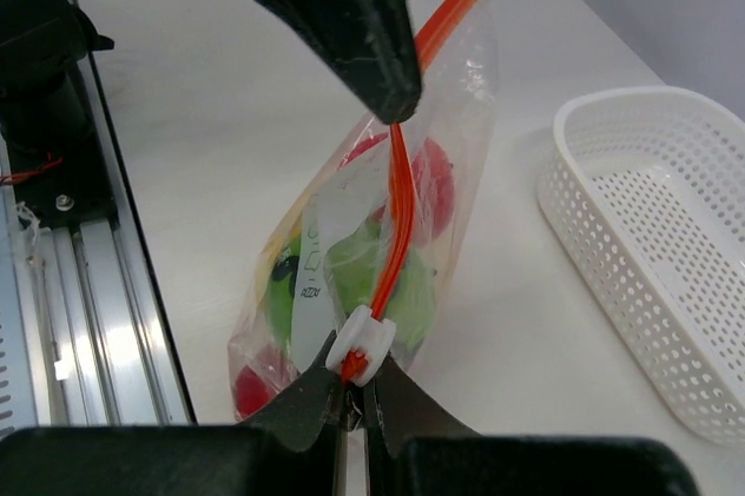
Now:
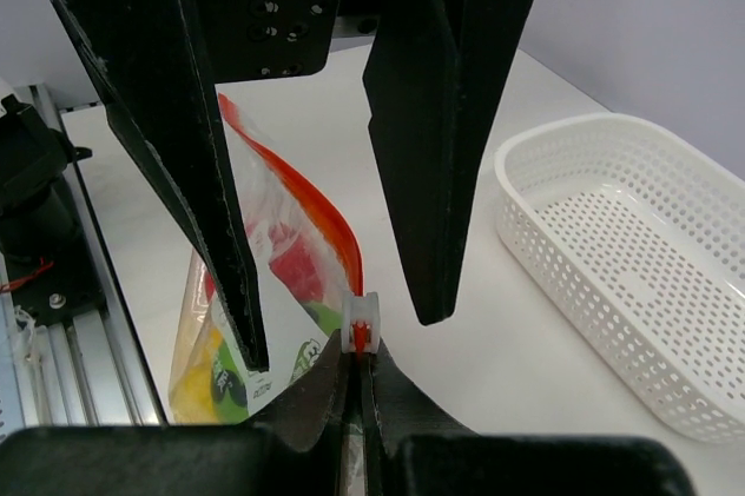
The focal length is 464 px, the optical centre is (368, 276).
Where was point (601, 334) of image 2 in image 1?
[635, 322]
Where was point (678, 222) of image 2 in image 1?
[723, 216]
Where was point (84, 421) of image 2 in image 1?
[87, 336]
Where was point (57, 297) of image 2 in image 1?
[64, 199]
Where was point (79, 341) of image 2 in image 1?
[86, 249]
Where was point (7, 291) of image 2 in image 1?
[9, 184]
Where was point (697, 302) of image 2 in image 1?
[727, 302]
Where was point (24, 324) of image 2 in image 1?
[27, 223]
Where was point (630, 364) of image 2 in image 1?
[657, 357]
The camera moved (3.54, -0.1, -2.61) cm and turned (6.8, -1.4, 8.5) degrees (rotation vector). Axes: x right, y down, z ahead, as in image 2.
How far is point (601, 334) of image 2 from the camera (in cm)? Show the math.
In image 1: (635, 322)
Lens distortion: small
Corrected for the turn = (635, 322) rotated by (-6.8, 1.4, -8.5) degrees = (662, 337)
Parallax in x = 662 - 601 = 61 px
Pixels from centre = 662 - 368 = 294 px
Depth = (focal length * move right - pixels from centre * move ahead) / parallax = (464 * 3.54 - 294 * (-2.61)) / 61 = (1642.56 - (-767.34)) / 61 = 2409.9 / 61 = 39.5 cm
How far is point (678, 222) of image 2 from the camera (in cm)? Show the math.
In image 1: (723, 216)
Lens distortion: small
Corrected for the turn = (723, 216) rotated by (-6.8, 1.4, -8.5) degrees = (727, 218)
Parallax in x = 727 - 678 = 49 px
Pixels from centre = 727 - 368 = 359 px
Depth = (focal length * move right - pixels from centre * move ahead) / parallax = (464 * 3.54 - 359 * (-2.61)) / 49 = (1642.56 - (-936.99)) / 49 = 2579.55 / 49 = 52.6 cm
